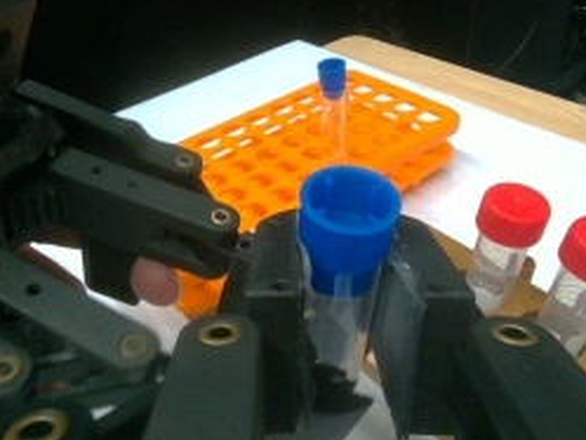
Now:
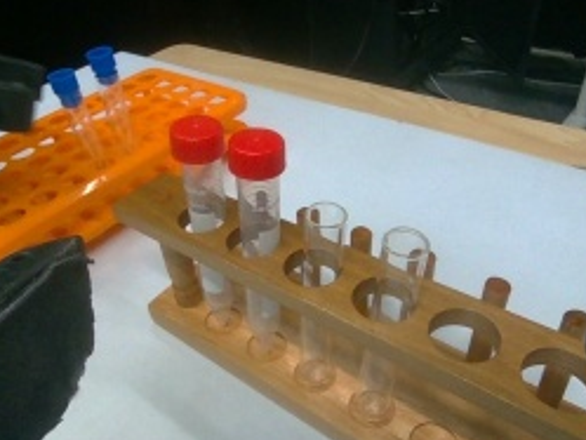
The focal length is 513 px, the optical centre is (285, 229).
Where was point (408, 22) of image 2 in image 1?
[581, 18]
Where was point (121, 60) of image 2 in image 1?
[299, 49]
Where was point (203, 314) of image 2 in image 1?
hidden
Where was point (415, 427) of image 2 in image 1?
out of view
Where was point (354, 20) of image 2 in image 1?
[521, 13]
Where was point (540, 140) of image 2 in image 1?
out of view
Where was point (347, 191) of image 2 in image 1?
hidden
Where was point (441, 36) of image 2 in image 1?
out of view
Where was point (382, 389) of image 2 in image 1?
out of view
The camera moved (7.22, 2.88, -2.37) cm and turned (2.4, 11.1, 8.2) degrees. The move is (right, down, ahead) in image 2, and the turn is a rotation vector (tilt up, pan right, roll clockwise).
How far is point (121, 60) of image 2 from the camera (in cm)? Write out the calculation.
Match in image 1: (299, 49)
Lens distortion: small
With the camera's turn undone = (299, 49) rotated by (-2.4, -11.1, -8.2) degrees = (175, 77)
Shift in x = 175 - 121 = 54 px
Pixels from centre = 175 - 285 = -110 px
Depth = (focal length × move right - pixels from centre × move ahead) / shift = (513 × 7.22 - (-110) × (-2.37)) / 54 = (3703.86 - 260.7) / 54 = 3443.16 / 54 = 63.8 cm
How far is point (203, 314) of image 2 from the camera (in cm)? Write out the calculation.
Match in image 1: hidden, so can't triangulate
Depth ≈ 27.5 cm
